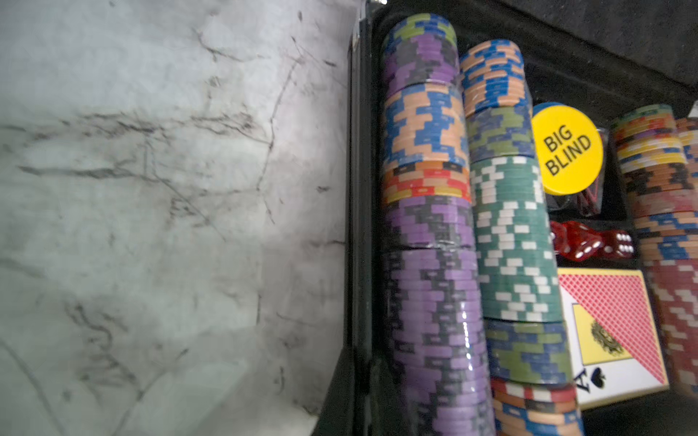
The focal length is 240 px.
Q1. Tell me the distance from the viewpoint to point column 592, row 163. [centimeters]
A1. 14.1cm

Q2. Range to point column 569, row 299 (centimeters)?
A2. 13.2cm

Q3. Tell me by how much point column 293, row 215 is farther from the camera than point column 406, row 258. [centimeters]
A3. 2.9cm

Q4. Identify whichever of point column 172, row 27 and point column 515, row 352 lies farther from the camera.
A4. point column 172, row 27

Q5. Give the depth of point column 239, row 307 relative to the camera. [centimeters]
A5. 10.3cm

Q6. How far is point column 293, row 215 to point column 515, row 352 (centimeters)?
A6. 10.4cm

